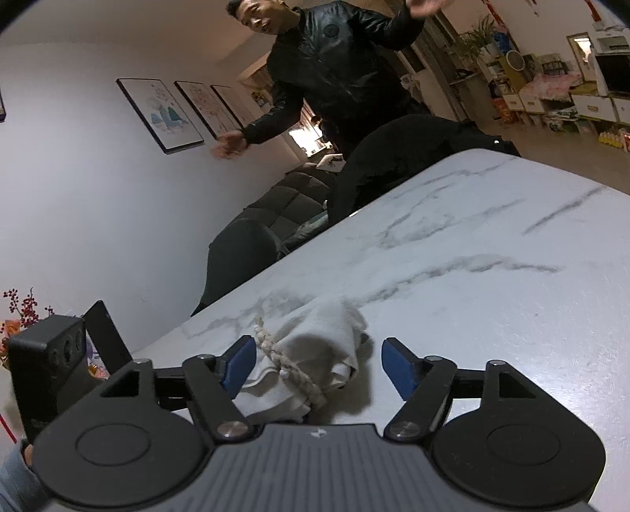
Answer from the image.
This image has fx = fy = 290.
Compute the depth of the dark chair seen at (x=236, y=260) in camera coordinates.
(1) 30.3 inches
(2) 87.0 inches
(3) 51.3 inches
(3)
Where along the depth axis is the point at (x=420, y=189), counting from the camera?
(1) 11.7 inches
(2) 18.0 inches
(2)
Distance of the black jacket seen at (x=339, y=71) from camera < 71 inches?
(1) Yes
(2) No
(1)
Need to know if the point at (x=249, y=213) is further from the camera than the bag seen at (x=319, y=355).
(1) Yes
(2) No
(1)
Which has the larger depth value, the point at (x=423, y=58) or the point at (x=315, y=26)?
(1) the point at (x=423, y=58)
(2) the point at (x=315, y=26)
(1)
Looking at this photo, what's the depth of the point at (x=468, y=346)?
(1) 14.9 inches
(2) 6.9 inches
(3) 32.0 inches
(2)
Tell me the distance between the camera and the point at (x=319, y=143).
(1) 72.9 inches
(2) 160.1 inches
(2)
